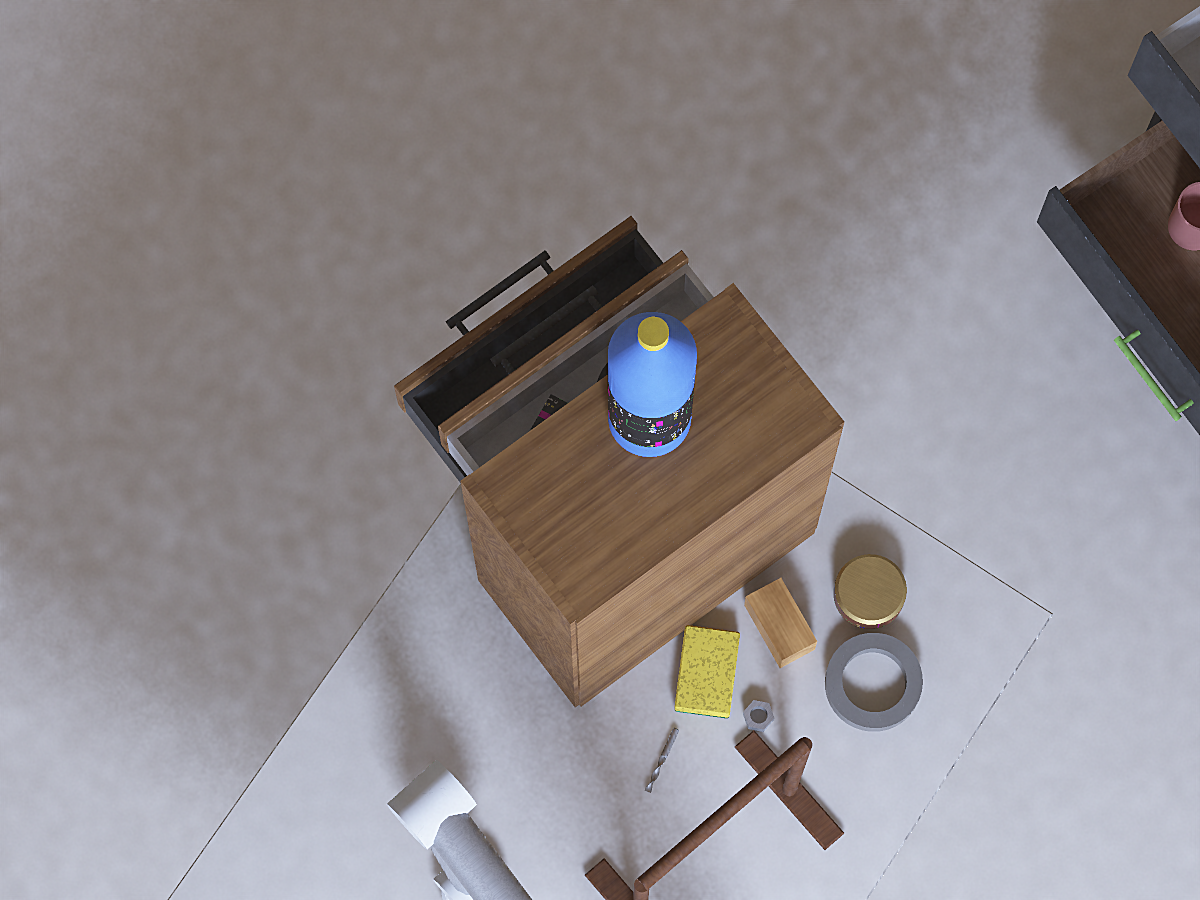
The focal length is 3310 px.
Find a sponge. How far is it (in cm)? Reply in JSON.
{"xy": [707, 671], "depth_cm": 388.9}
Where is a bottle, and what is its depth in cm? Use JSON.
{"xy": [651, 383], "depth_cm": 323.9}
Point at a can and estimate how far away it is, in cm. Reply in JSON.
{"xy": [870, 591], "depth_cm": 390.1}
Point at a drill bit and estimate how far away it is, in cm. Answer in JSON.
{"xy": [662, 758], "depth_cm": 388.1}
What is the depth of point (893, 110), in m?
4.88
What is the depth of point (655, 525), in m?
3.46
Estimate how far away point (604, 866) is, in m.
3.84
